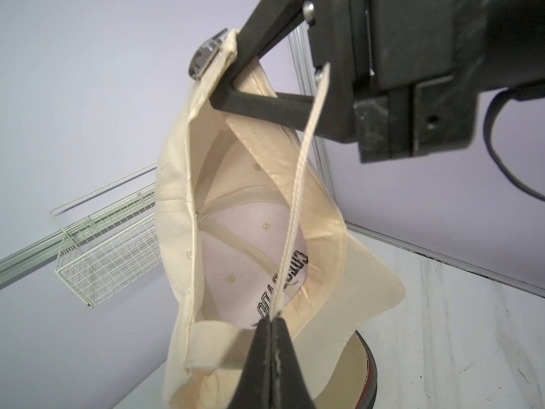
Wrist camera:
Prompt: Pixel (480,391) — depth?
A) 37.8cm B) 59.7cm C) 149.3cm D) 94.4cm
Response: A

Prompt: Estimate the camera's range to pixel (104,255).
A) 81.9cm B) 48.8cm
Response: B

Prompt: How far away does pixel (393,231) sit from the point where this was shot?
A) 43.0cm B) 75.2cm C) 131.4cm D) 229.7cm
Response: B

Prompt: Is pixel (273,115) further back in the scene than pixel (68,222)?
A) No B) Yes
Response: A

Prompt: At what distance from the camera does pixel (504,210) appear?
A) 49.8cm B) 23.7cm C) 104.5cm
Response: A

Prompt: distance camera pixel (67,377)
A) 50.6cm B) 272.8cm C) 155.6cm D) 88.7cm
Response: A

